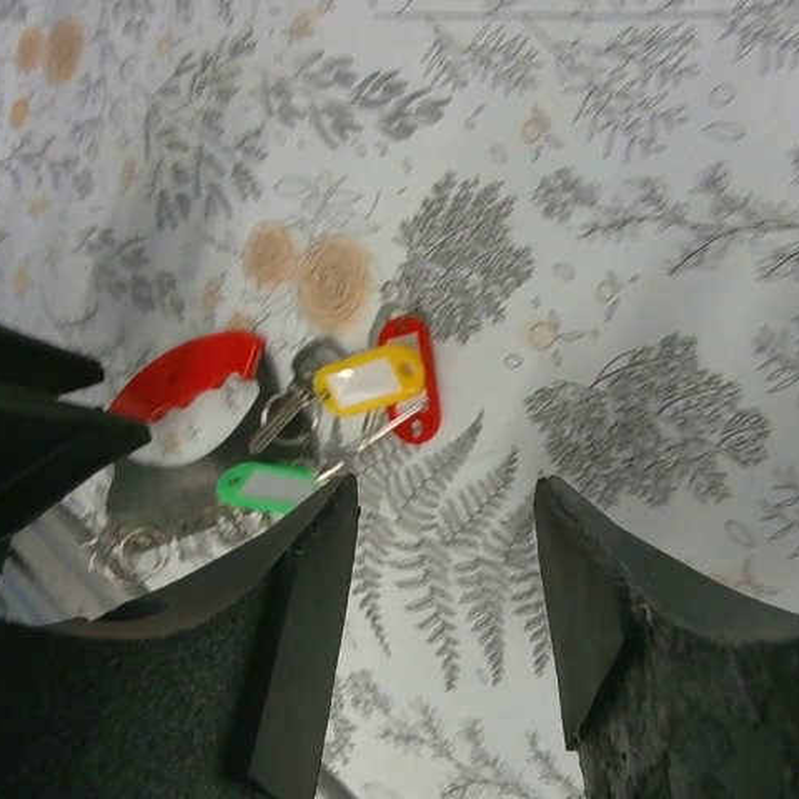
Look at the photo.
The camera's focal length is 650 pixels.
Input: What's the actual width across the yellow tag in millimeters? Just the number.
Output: 21
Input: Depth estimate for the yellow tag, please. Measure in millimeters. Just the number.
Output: 247
